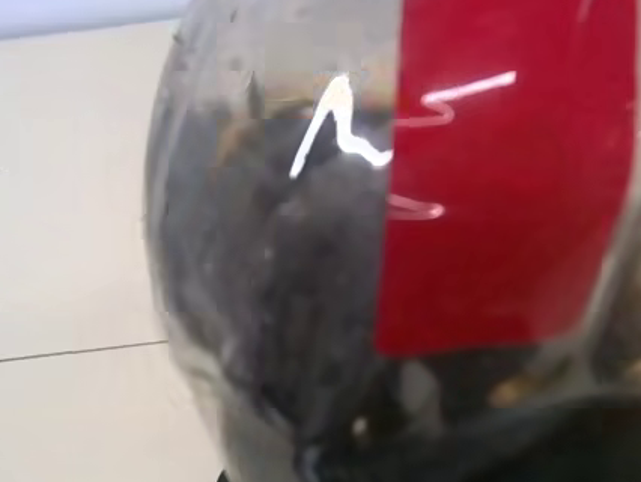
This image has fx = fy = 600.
Point (30, 345) has a depth from the camera of 20.4 cm.
The straight-line distance between point (170, 411) and point (133, 396) is 1.5 cm.
Between point (182, 392) and point (21, 345), the object deeper in the scene is point (21, 345).
Point (101, 401) and point (155, 405) are 1.8 cm apart.
